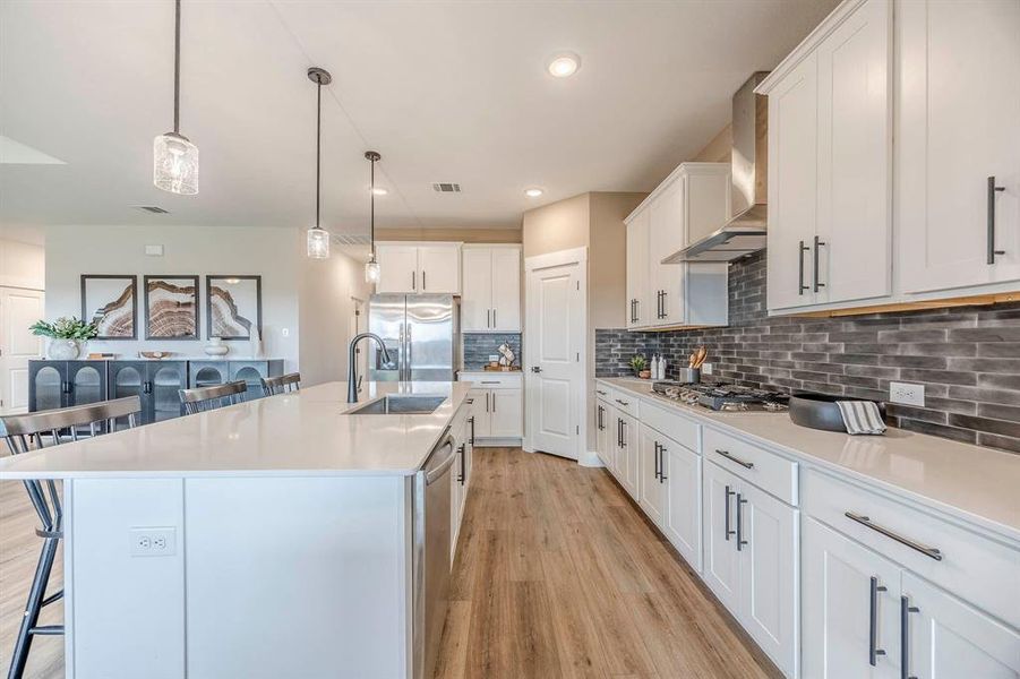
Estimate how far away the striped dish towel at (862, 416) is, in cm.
139.8
